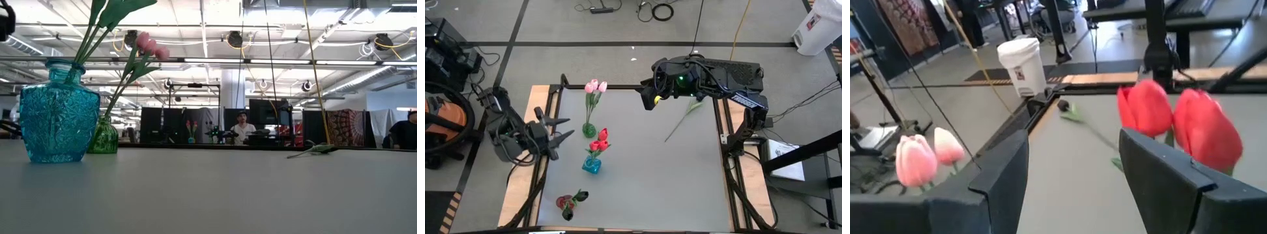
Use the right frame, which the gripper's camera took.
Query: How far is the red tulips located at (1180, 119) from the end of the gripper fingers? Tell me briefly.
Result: I'd put it at 4 inches.
